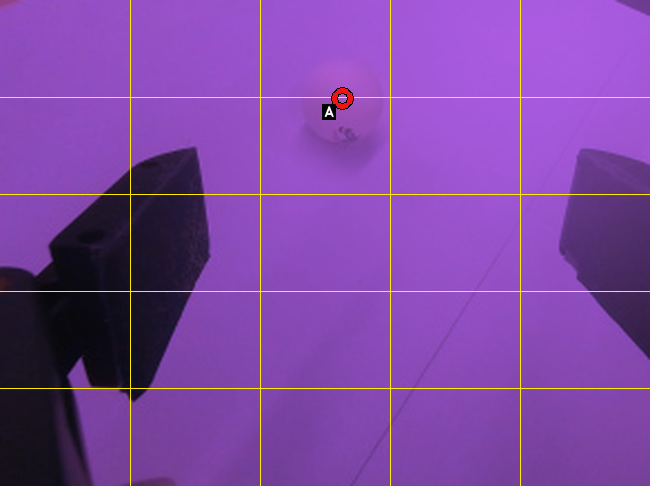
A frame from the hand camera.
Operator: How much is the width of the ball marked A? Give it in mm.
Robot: 38
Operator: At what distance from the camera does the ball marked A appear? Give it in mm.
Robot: 217
